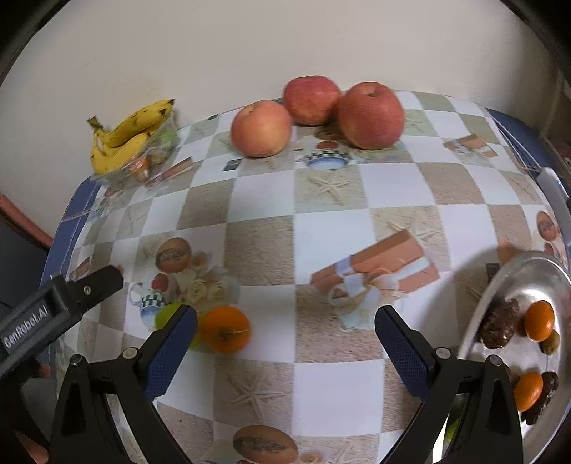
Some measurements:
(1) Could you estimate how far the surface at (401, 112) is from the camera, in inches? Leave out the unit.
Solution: 6.8
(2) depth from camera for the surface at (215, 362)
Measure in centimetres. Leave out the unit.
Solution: 15.4
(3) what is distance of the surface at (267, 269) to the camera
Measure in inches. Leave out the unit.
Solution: 7.0
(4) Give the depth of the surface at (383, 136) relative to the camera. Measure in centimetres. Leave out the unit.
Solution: 18.5
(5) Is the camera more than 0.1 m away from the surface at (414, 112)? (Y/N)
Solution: Y
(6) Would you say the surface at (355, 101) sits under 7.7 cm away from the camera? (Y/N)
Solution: N
